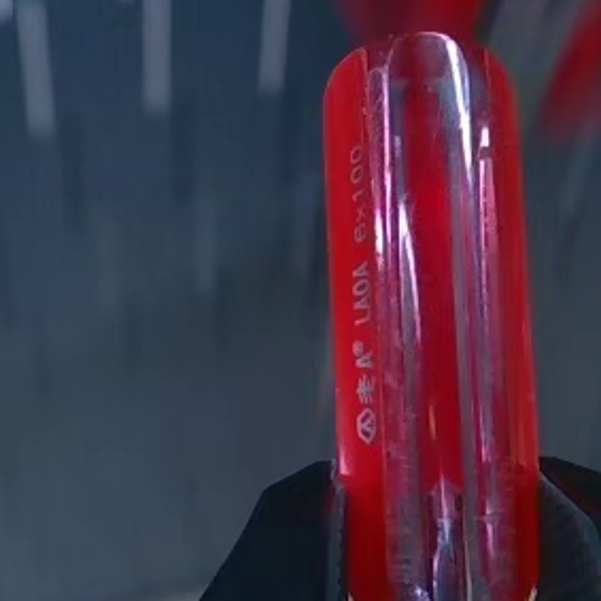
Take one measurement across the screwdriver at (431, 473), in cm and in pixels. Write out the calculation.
Actual size ≈ 2.2 cm
Edges: (339, 477), (536, 469)
Apparent size = sqrt((536 - 339)^2 + (477 - 469)^2) = 197 px
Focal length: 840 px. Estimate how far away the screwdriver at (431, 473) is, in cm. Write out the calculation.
Distance = focal length * actual size / apparent size = 840 * 2.2 / 197 = 9.4 cm
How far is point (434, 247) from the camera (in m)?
0.091
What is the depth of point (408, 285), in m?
0.091
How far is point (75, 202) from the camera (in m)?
0.175
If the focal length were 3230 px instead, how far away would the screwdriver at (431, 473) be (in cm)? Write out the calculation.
Distance = focal length * actual size / apparent size = 3230 * 2.2 / 197 = 36.1 cm
